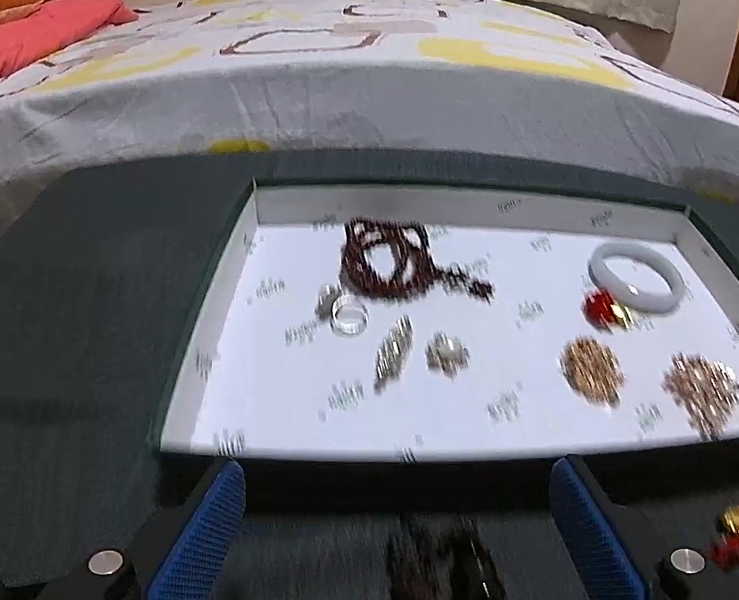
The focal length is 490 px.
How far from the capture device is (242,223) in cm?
29.8

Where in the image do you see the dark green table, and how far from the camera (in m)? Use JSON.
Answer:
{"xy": [2, 381], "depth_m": 0.218}

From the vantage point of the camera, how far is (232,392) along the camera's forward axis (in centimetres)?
21.9

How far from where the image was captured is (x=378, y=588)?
151 millimetres

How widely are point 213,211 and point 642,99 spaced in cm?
45.5

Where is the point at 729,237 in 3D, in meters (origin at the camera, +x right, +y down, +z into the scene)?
(0.344, -0.069, 0.375)

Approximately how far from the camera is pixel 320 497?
175mm

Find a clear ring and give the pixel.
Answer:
(348, 316)

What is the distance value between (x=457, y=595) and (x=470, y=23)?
0.942 metres

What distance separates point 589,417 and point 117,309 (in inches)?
10.41

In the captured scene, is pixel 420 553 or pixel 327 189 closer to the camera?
pixel 420 553

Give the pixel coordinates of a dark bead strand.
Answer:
[475,580]

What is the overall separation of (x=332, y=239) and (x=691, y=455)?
24.4cm

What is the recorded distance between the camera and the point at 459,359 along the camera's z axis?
0.775 feet

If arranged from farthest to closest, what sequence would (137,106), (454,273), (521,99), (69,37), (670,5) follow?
(670,5) → (69,37) → (137,106) → (521,99) → (454,273)

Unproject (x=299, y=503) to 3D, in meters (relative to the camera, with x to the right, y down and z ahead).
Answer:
(-0.028, 0.078, 0.176)

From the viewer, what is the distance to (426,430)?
20.5cm

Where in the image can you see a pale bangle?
[635,280]

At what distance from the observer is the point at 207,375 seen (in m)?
0.225

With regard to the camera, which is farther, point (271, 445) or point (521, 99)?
point (521, 99)

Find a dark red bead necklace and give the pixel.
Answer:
(390, 264)

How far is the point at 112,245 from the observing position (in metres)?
0.316

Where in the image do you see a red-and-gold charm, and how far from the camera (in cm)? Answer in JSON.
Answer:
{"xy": [605, 309], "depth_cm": 25.8}
